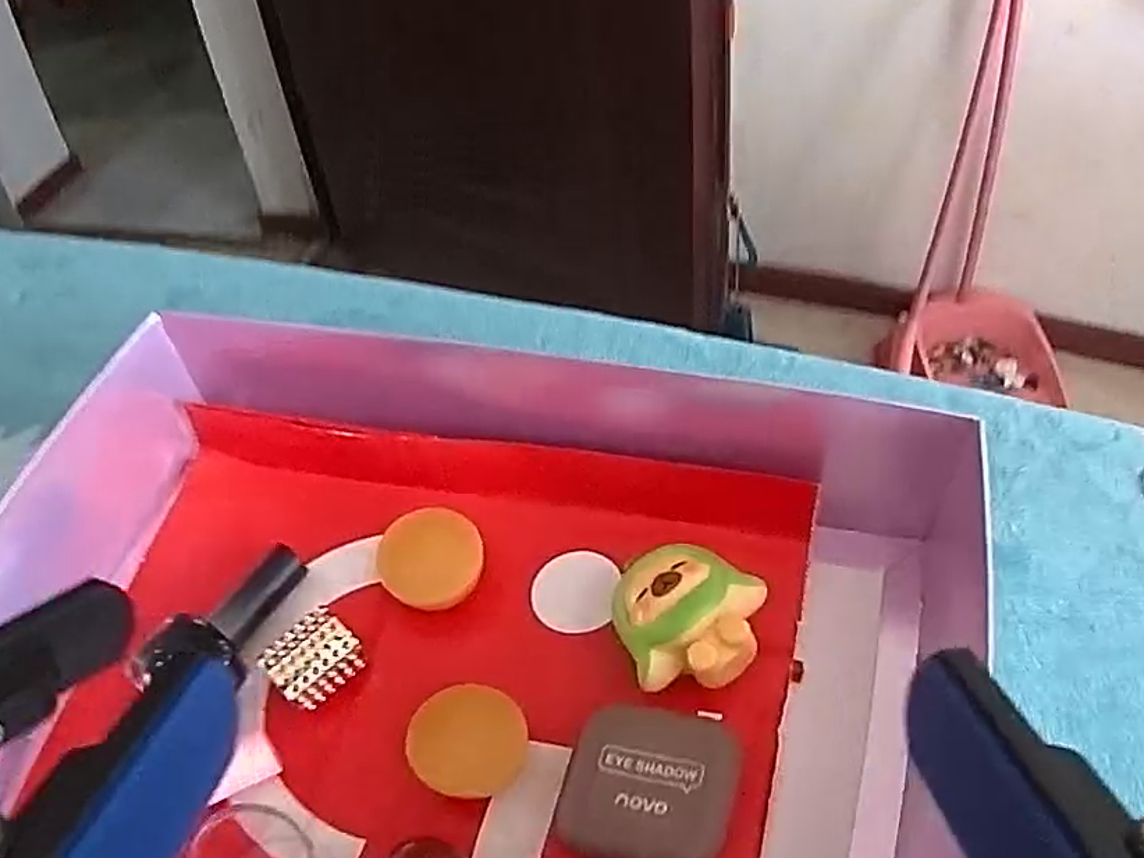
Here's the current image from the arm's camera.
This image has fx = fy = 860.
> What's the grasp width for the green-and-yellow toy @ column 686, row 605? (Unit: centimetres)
4.1 centimetres
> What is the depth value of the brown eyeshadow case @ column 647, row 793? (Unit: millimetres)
223 millimetres
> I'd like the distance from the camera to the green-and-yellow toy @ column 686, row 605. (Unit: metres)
0.242 metres
